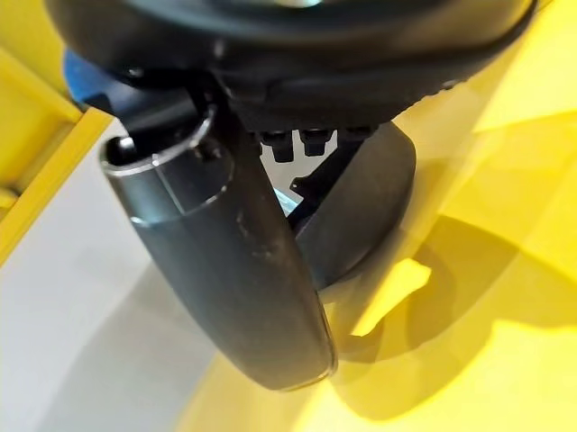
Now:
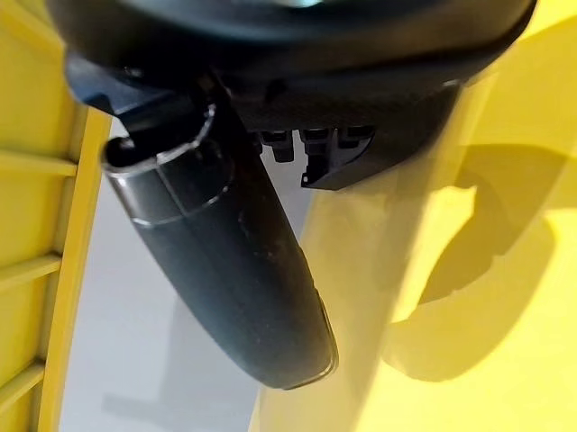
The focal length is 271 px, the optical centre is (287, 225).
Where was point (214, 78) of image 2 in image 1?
on the gripper
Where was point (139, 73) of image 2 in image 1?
on the gripper
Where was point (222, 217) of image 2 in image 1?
on the gripper
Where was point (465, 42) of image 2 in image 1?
on the gripper
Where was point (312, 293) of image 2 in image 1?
on the gripper
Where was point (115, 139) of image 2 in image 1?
on the gripper
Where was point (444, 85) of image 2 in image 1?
on the gripper
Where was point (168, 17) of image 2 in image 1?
on the gripper
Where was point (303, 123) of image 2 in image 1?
on the gripper
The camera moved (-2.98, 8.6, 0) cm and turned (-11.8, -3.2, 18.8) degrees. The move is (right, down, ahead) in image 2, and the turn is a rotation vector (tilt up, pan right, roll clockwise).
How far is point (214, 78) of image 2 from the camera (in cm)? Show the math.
Match in image 1: it moves with the camera, so can't triangulate
Depth ≈ 4.7 cm
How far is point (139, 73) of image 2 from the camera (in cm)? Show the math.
Match in image 1: it moves with the camera, so can't triangulate
Depth ≈ 4.5 cm
